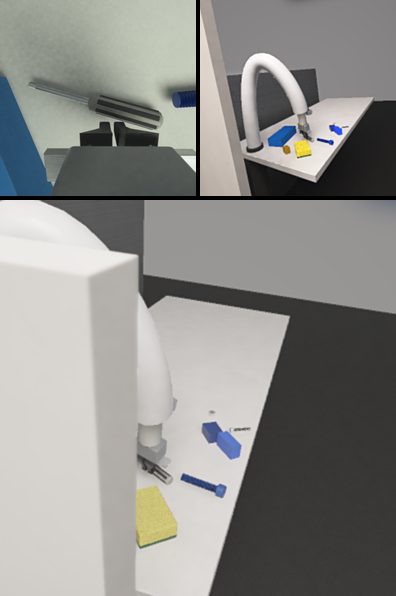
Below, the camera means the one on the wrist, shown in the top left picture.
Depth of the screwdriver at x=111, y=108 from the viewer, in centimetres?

The screwdriver at x=111, y=108 sits about 12.1 cm away.

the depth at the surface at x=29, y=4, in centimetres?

The camera is 15.2 cm from the surface at x=29, y=4.

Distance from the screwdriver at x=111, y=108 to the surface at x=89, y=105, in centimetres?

2.2 cm or so.

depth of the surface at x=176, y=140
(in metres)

About 0.130 m.

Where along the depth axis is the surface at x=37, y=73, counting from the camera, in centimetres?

About 15.4 cm from the camera.

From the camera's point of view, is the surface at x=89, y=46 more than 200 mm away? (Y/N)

N.

